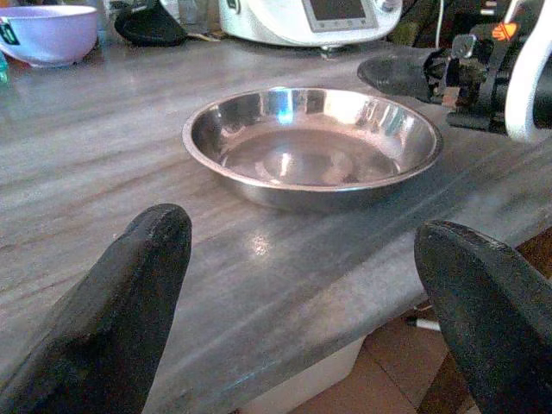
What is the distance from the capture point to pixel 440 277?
8.9cm

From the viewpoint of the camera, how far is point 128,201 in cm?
19.7

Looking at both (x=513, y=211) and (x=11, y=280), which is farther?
(x=513, y=211)

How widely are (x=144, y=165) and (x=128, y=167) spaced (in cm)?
1.0

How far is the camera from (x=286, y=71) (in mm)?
433

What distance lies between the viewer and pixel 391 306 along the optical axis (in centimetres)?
14.0

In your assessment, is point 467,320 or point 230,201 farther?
point 230,201

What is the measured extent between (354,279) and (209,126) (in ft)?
0.477

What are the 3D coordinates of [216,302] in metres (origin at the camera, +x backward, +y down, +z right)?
(-0.139, 0.039, -0.025)

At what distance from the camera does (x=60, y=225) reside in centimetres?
18.0

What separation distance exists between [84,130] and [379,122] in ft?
0.766

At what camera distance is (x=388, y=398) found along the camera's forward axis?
31.39 inches

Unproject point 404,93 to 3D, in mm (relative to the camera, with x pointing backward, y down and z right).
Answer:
(-241, -77, 87)

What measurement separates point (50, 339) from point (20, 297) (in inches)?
4.38

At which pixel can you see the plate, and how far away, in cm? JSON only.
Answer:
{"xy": [310, 142], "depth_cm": 25.5}

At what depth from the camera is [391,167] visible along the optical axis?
22.7 centimetres

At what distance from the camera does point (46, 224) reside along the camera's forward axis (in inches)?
7.12
